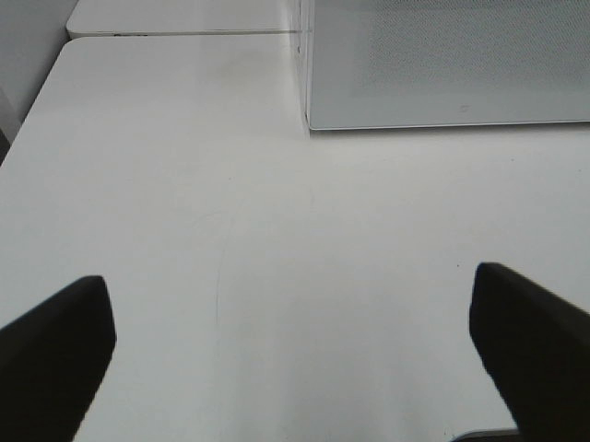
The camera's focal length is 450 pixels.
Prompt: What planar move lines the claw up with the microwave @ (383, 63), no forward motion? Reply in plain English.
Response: Move 9.9cm right and 3.8cm up.

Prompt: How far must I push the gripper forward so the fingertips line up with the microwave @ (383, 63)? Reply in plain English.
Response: 38.7cm or so.

